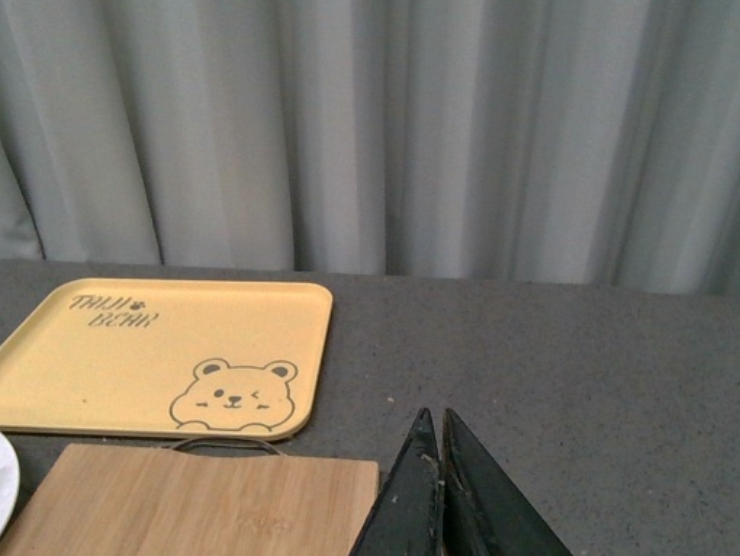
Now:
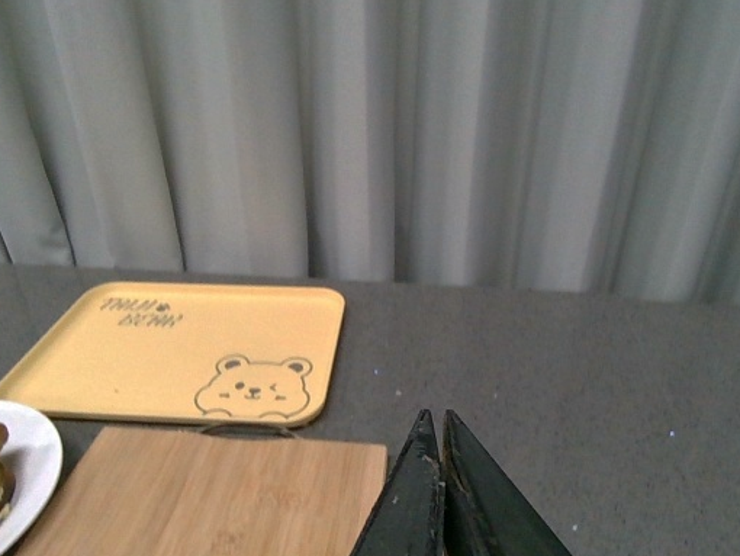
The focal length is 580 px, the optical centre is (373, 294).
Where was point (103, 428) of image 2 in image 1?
[68, 445]
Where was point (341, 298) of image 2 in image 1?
[329, 293]
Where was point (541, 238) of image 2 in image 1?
[542, 228]
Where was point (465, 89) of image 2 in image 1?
[460, 67]
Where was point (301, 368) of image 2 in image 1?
[285, 372]
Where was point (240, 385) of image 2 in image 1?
[219, 393]
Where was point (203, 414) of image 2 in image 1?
[179, 426]
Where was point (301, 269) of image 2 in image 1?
[286, 262]
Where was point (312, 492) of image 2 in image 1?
[296, 518]
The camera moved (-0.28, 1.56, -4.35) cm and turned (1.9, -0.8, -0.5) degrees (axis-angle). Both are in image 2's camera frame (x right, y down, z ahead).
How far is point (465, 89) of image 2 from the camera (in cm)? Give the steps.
Match in image 1: (460, 67)
Lens distortion: small
Corrected for the turn = (460, 67) rotated by (-1.9, 0.8, 0.5) degrees = (469, 89)
Parallax in x = 469 − 465 = 4 px, too small to triangulate
Estimated depth ≈ 62.2 cm
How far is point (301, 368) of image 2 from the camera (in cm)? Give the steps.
Match in image 1: (285, 372)
Lens distortion: small
Corrected for the turn = (285, 372) rotated by (-1.9, 0.8, 0.5) degrees = (292, 391)
Parallax in y = 391 − 368 = 23 px
Pixels from centre = 391 − 294 = 97 px
Depth = (focal length × move down − pixels from centre × move ahead) / parallax = (580 × 1.56 − 97 × (-4.35)) / 23 = (904.8 − (-421.95)) / 23 = 1326.75 / 23 = 57.7 cm
